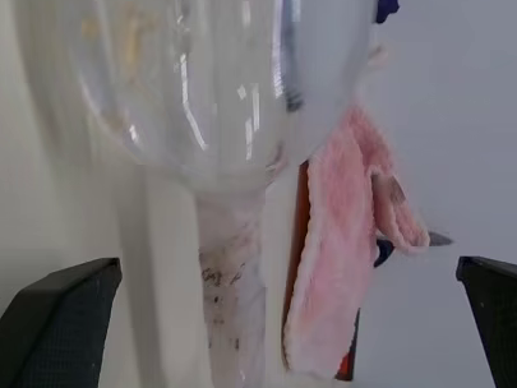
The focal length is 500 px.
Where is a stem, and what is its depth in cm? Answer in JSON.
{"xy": [238, 229], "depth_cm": 11.7}
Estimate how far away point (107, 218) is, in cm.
13.5
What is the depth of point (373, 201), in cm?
42.3
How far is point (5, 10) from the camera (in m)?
0.099
